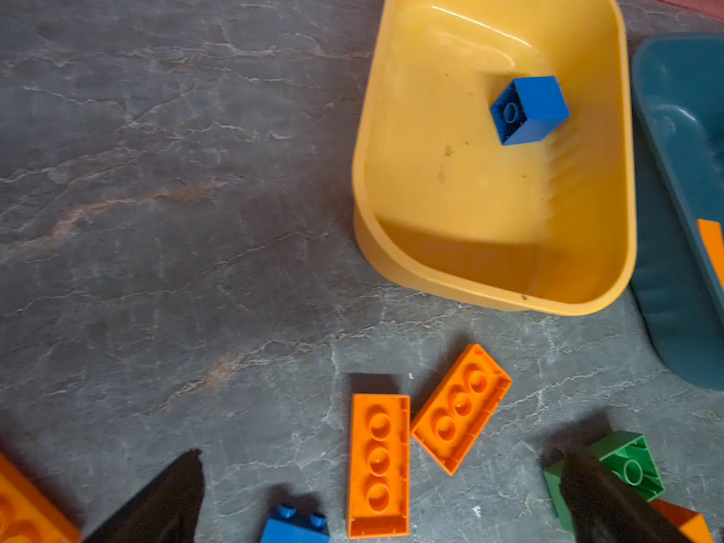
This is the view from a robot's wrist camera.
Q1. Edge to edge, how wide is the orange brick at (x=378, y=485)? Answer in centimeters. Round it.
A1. 3 cm

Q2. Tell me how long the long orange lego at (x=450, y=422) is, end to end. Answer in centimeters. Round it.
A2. 7 cm

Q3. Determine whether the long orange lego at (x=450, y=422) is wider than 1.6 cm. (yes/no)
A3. Yes

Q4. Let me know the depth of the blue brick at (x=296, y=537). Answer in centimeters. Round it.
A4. 17 cm

